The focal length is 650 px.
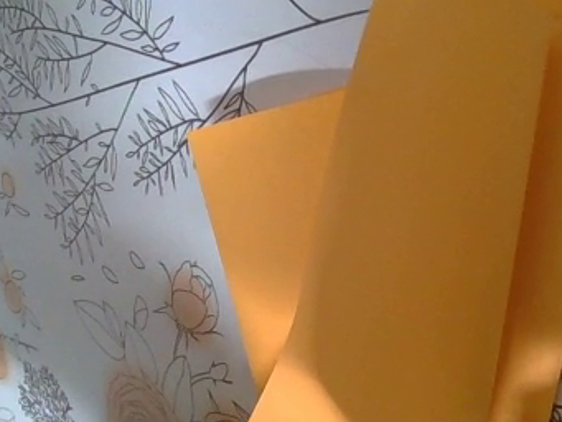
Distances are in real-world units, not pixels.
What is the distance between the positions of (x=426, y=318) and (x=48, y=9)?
4.92 inches

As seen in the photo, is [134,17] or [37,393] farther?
[37,393]

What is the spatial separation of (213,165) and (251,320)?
0.032 m

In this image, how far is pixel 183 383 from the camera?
0.160m

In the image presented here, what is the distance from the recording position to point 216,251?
0.137 m

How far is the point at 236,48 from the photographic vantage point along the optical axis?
118 mm

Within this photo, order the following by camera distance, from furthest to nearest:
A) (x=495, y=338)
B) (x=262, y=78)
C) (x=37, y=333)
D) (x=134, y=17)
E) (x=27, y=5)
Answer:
(x=37, y=333) > (x=27, y=5) > (x=134, y=17) > (x=262, y=78) > (x=495, y=338)

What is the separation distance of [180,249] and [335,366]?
5.6 centimetres

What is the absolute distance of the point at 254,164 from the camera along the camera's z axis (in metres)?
0.120

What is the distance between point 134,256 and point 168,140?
3.6cm

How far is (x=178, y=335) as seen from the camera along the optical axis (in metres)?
0.156

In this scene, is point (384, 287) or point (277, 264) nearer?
point (384, 287)

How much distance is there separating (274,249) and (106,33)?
0.066 m

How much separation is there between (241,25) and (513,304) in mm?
67

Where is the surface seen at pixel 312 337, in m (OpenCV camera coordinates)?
(0.005, 0.021, 0.105)

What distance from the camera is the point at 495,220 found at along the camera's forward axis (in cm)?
8.2

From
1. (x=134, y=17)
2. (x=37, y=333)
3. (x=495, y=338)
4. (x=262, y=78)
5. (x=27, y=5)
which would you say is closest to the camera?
(x=495, y=338)

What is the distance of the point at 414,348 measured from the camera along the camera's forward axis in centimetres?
9.2

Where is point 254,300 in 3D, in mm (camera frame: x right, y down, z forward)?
(-5, 18, 129)

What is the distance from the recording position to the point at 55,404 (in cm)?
22.4

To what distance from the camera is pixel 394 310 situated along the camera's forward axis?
0.093 m

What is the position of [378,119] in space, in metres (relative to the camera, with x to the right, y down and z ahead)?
(0.014, -0.013, 0.090)

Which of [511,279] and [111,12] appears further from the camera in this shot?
[111,12]
